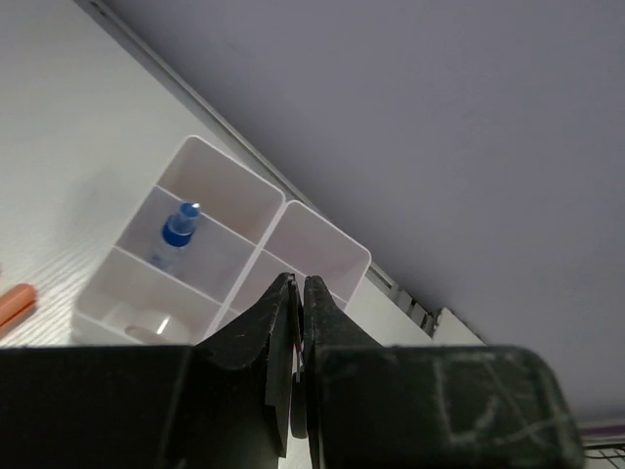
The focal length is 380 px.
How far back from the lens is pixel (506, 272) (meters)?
about 0.505 meters
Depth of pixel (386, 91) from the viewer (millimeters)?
about 435 millimeters
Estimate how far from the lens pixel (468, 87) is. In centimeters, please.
about 39.4 centimeters
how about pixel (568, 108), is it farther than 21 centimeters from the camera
yes
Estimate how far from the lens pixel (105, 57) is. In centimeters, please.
about 45.7 centimeters
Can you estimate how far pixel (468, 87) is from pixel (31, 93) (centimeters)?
about 44.9 centimeters
